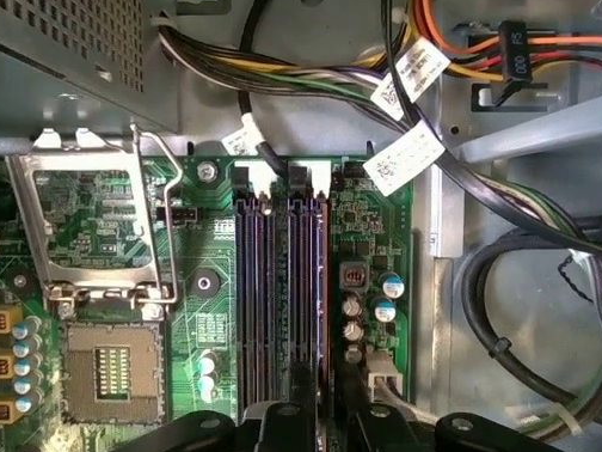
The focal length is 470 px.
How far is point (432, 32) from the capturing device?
0.479 ft

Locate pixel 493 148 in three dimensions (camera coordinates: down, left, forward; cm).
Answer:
(-2.2, -5.5, 13.6)

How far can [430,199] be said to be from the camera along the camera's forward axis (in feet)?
0.62

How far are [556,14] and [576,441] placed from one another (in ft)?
0.55

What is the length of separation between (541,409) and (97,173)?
0.679ft

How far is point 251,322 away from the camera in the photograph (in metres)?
0.18

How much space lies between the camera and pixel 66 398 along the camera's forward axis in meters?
0.19

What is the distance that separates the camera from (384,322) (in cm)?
18.5

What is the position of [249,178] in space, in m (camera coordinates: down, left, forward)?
(-0.017, 0.018, 0.166)

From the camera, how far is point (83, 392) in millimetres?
187

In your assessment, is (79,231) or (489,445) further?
(79,231)

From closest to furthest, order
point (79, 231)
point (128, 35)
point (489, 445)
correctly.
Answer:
point (489, 445) < point (128, 35) < point (79, 231)

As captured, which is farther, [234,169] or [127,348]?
[127,348]

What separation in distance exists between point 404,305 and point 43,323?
0.475ft

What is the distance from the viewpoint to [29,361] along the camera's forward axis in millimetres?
183

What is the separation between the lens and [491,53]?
163 mm

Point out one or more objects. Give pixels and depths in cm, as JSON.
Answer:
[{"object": "motherboard", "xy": [197, 286], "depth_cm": 18.5}]

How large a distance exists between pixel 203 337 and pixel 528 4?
0.545ft
